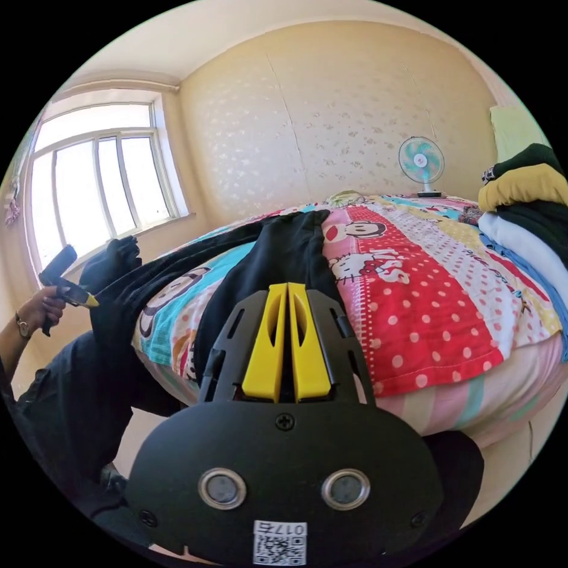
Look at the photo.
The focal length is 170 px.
Let me check the distance from pixel (357, 312) to pixel (361, 191). Give it in m. Answer in a sentence. -> The segment joining pixel (357, 312) and pixel (361, 191) has a length of 1.71 m.
What's the spatial distance between pixel (410, 326) and pixel (395, 319)? Give it in m. Answer in a sentence. -> The distance of pixel (410, 326) from pixel (395, 319) is about 0.02 m.
So how far away from us is pixel (361, 191) in this picture? Give it in m. Answer in a sentence. -> Along the camera's viewing axis, pixel (361, 191) is 1.43 m out.
So how far away from us is pixel (286, 168) in this picture? Give it in m. Answer in a sentence. -> Relative to the camera, pixel (286, 168) sits at a depth of 1.57 m.
Depth reading at pixel (199, 184)? Give it in m. Answer in a sentence. -> Measured from the camera, pixel (199, 184) is 1.99 m away.
Pixel (395, 319): less than 0.32 m from camera? Return a boolean. -> true
Which is nearer to us in this shot, pixel (223, 146) or pixel (410, 326)? Answer in a sentence. -> Checking pixel (223, 146) against pixel (410, 326), the one with less depth is pixel (410, 326).
